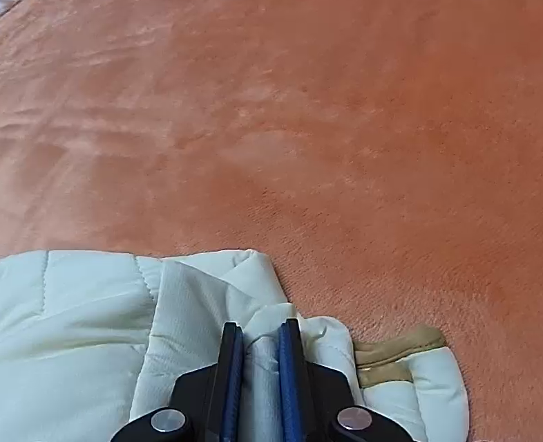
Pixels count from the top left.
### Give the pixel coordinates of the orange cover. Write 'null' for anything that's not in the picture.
(401,80)

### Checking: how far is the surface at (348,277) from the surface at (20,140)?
12.5 inches

